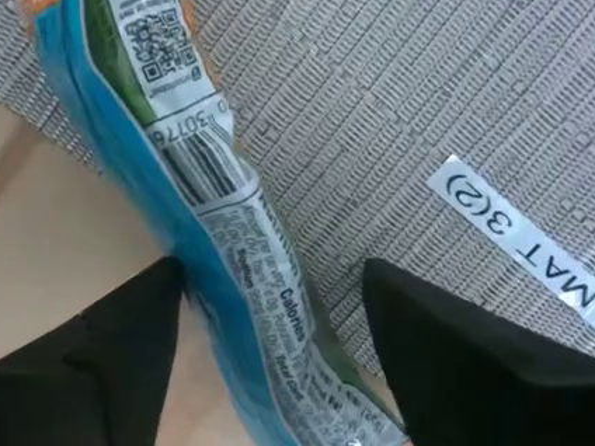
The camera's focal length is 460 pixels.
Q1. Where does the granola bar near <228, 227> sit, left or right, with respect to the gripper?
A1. Left.

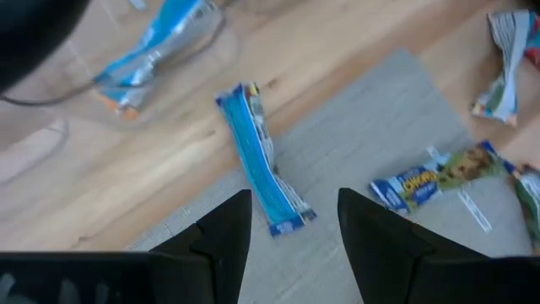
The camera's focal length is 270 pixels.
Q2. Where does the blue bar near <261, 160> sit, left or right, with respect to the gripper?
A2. Left.

